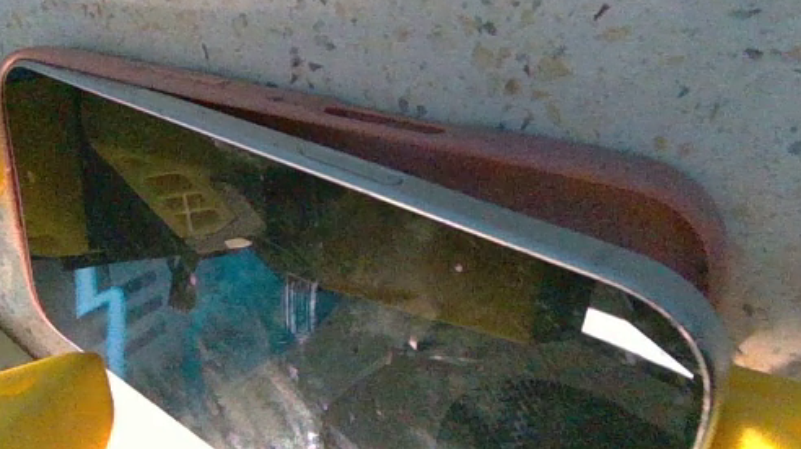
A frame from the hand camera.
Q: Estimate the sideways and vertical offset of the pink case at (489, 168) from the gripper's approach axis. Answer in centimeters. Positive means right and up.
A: (1.7, 2.9)
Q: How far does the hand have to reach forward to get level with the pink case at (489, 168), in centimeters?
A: 1.4
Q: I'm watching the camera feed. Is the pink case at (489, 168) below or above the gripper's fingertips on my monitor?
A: above
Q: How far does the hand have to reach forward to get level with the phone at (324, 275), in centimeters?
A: 1.1
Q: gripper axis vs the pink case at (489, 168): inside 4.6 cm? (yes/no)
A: yes
